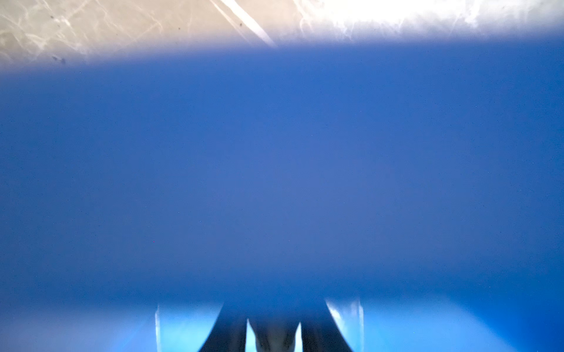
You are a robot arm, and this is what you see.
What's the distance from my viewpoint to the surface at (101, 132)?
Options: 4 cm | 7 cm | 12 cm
12 cm
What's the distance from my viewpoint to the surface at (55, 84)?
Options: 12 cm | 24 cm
12 cm
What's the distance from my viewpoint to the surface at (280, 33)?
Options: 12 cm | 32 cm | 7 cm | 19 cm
12 cm
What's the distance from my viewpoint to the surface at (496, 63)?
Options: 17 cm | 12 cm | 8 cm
12 cm
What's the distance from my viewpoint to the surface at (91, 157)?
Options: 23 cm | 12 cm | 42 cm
12 cm
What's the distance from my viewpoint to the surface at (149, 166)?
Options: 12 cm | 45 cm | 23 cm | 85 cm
12 cm
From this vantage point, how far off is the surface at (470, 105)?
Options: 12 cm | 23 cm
12 cm
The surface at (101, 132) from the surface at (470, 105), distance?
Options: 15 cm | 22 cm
22 cm
